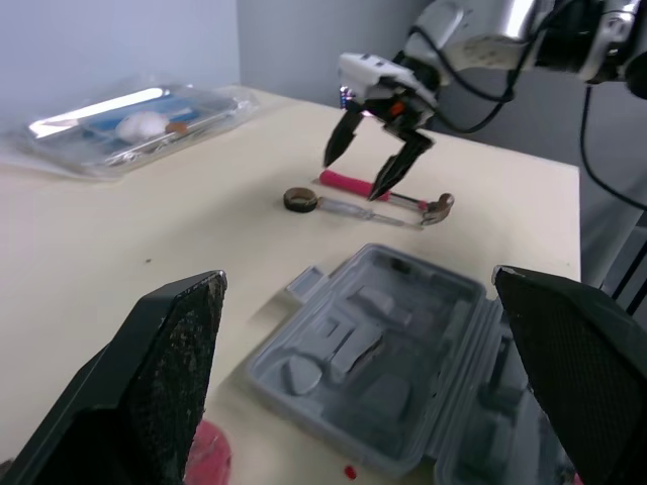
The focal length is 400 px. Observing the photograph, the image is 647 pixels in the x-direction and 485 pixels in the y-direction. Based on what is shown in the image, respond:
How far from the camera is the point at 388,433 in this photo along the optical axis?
0.228m

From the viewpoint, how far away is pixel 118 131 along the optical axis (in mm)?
567

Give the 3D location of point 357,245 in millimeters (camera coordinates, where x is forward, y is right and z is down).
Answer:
(408, 31, 0)

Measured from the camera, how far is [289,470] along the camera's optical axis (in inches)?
8.26

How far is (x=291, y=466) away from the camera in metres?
0.211

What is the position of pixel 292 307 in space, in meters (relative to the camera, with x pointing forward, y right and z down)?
(0.317, -0.027, 0.050)

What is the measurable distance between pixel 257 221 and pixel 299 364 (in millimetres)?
206

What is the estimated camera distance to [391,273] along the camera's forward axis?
36.2 cm

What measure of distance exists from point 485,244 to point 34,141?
1.958 feet

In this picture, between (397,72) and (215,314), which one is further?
(397,72)

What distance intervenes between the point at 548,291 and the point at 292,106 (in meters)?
0.818

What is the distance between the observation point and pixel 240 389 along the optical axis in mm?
249

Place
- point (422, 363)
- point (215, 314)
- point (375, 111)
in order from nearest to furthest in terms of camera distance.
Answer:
point (215, 314), point (422, 363), point (375, 111)

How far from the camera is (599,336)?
2.53 inches

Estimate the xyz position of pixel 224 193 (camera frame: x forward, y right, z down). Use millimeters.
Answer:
(478, -123, -62)

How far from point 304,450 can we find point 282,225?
250 mm

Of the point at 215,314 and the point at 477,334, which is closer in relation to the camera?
the point at 215,314

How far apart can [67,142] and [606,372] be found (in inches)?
25.56

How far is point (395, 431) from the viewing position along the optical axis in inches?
9.01

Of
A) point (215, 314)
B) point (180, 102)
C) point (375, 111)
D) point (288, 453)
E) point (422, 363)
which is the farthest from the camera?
point (180, 102)

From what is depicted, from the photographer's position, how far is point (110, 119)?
0.594m

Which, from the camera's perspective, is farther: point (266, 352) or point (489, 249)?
point (489, 249)

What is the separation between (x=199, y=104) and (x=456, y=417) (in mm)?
644
